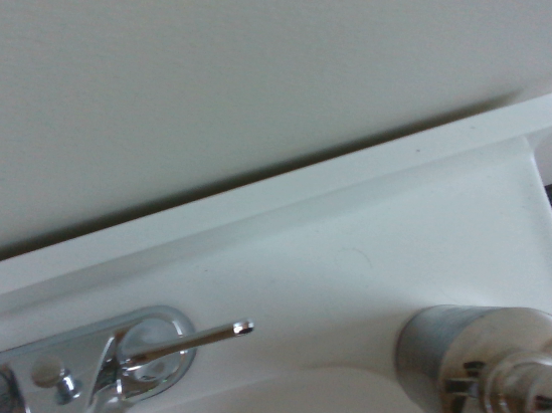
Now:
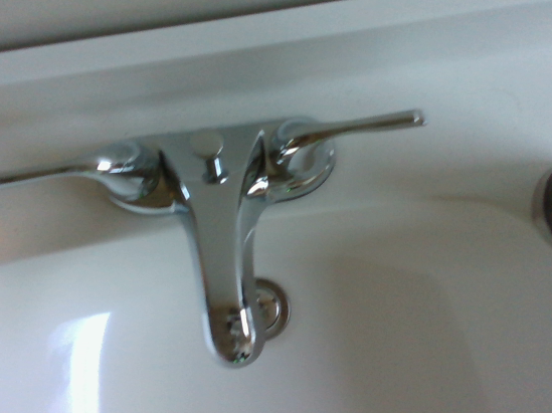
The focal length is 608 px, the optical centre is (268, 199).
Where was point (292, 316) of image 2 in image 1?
out of view
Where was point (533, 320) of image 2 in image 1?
out of view
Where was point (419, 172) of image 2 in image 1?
[282, 343]
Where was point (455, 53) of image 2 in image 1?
[299, 222]
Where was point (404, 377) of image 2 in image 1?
out of view
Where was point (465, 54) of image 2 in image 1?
[308, 221]
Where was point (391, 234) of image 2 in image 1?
[263, 412]
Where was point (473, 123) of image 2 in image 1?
[326, 286]
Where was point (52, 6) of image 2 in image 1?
out of view
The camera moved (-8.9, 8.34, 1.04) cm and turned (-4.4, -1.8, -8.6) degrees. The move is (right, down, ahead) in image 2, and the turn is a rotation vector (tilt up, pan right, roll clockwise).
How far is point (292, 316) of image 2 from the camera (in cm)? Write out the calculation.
Match in image 1: out of view, so can't triangulate
Estimated depth ≈ 38.5 cm
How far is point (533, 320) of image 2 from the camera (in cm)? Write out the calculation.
Match in image 1: out of view, so can't triangulate
Estimated depth ≈ 37.9 cm
